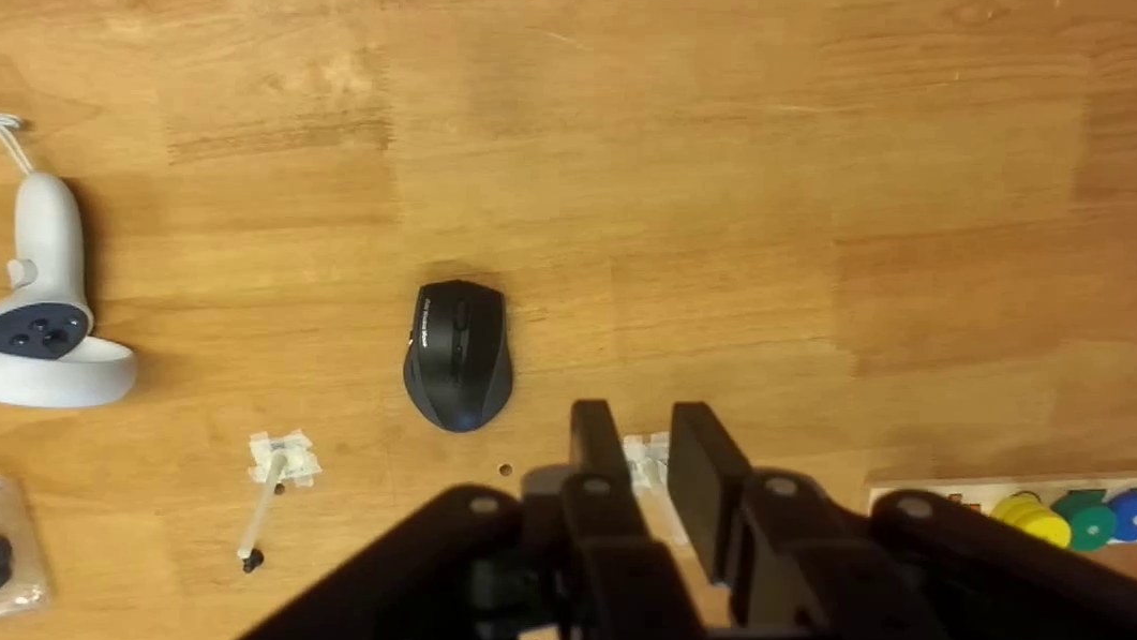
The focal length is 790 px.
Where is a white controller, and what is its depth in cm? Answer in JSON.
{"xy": [46, 288], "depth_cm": 45.7}
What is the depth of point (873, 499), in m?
0.562
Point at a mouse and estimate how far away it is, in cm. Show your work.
Position in the image: (458, 356)
Opposite edges: (458, 280), (458, 432)
Apparent span = 432 − 280 = 152 px
Physical span ≈ 10.1 cm
Distance from the camera = focal length × physical span / apparent span = 790 × 10.1 / 152 = 52.5 cm
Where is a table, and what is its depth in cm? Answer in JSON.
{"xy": [716, 169], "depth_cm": 48.3}
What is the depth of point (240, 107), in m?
0.462
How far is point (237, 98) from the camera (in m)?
0.460
